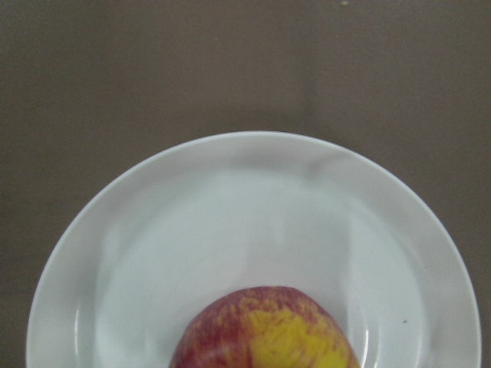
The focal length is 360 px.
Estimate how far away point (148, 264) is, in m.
0.154
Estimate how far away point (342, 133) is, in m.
0.159
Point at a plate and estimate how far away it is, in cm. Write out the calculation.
Position in the image: (253, 214)
Edges: (54, 249), (456, 249)
Apparent size = 456 − 54 = 402 px
Real size ≈ 15.9 cm
Depth = focal length × real size ÷ apparent size = 360 × 15.9 ÷ 402 = 14.2 cm
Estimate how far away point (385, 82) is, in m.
0.158
